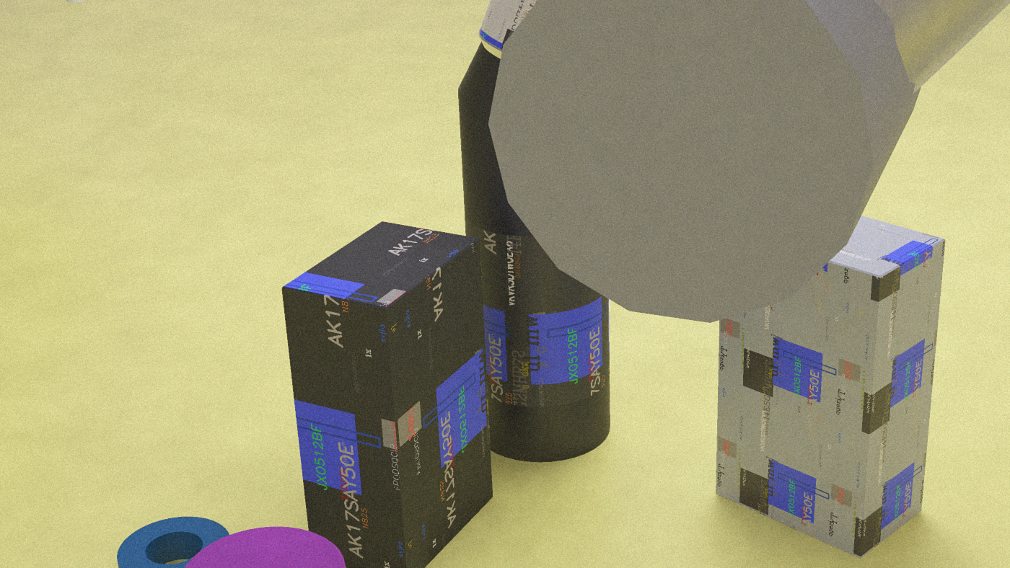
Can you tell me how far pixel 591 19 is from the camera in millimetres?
397

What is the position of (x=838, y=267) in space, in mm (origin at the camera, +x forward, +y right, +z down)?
(799, 175, -9)

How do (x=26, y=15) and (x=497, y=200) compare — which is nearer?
(x=497, y=200)

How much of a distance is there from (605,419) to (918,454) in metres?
0.203

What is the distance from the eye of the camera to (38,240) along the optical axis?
4.361 ft

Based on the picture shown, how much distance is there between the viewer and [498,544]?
2.895 feet

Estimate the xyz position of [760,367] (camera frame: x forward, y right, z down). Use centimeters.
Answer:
(86.2, 14.4, 4.7)

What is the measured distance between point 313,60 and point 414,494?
1.050 metres

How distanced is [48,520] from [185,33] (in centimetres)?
111.9

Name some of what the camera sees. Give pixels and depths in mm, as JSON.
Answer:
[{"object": "box", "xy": [391, 393], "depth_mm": 798}]

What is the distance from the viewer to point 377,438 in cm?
81.6

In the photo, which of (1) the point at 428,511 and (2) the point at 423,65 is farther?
(2) the point at 423,65

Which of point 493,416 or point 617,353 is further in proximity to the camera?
point 617,353

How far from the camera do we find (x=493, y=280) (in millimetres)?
920

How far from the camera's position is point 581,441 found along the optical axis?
0.965 m

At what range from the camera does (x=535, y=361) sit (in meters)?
0.933

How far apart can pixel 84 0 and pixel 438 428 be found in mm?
1456

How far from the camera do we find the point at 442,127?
156.3 cm
